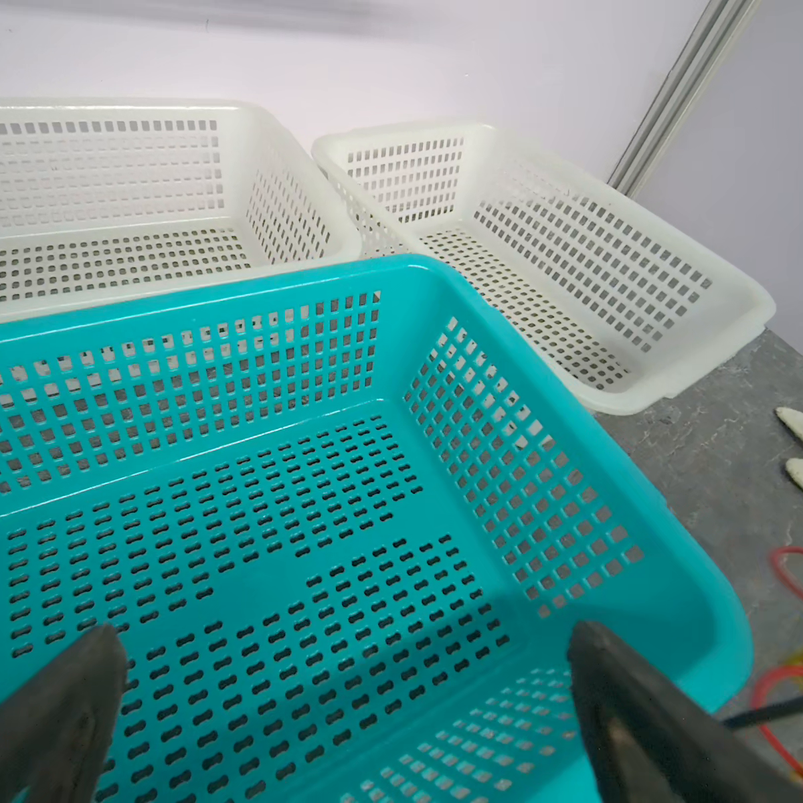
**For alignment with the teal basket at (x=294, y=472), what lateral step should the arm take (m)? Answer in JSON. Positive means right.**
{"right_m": -0.026}

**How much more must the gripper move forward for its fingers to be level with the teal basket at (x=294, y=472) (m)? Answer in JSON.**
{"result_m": 0.199}

